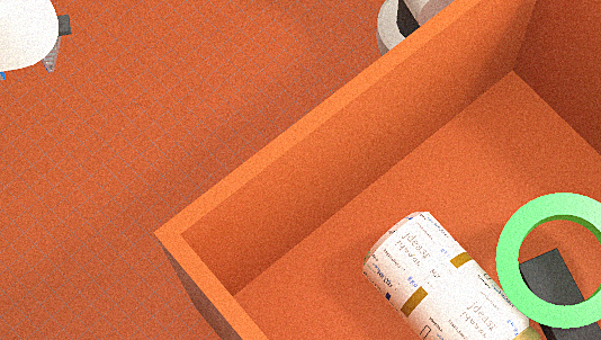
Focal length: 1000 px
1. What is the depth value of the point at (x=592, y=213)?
approx. 81.3 cm
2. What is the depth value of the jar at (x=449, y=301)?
approx. 81.7 cm
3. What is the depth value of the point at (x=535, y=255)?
approx. 91.0 cm
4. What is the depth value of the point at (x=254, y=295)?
approx. 90.7 cm
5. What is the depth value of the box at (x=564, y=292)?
approx. 86.8 cm
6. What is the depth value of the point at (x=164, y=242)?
approx. 70.1 cm
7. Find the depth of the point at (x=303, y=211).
approx. 85.9 cm
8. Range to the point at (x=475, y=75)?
approx. 90.9 cm
